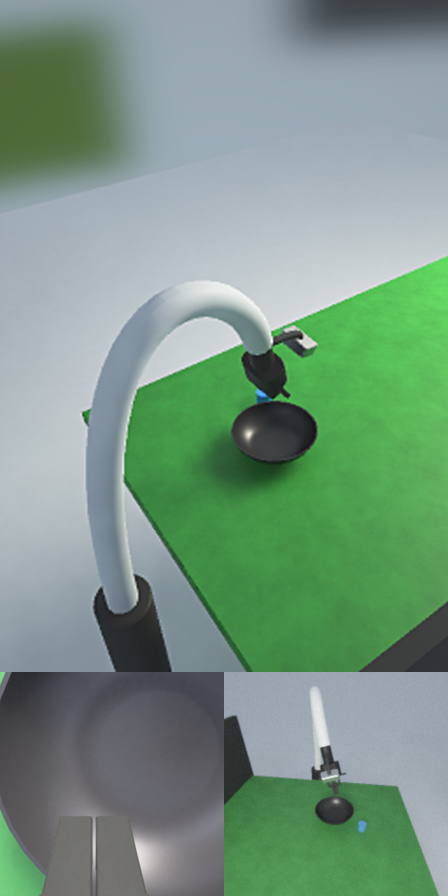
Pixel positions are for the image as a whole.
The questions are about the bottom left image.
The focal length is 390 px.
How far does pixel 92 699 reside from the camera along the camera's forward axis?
223 millimetres

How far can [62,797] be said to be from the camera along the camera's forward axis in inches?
9.15

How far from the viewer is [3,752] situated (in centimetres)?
20.7

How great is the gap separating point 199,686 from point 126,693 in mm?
40

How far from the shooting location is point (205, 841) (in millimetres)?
224

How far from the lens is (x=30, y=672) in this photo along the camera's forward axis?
0.645ft

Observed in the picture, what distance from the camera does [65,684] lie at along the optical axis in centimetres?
21.3

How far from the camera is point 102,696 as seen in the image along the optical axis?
0.22 metres

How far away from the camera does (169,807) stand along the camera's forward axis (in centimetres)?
23.2

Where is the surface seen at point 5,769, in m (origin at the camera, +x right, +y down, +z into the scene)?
(-0.058, -0.008, 0.210)

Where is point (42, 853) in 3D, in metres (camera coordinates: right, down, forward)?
(-0.039, 0.039, 0.217)
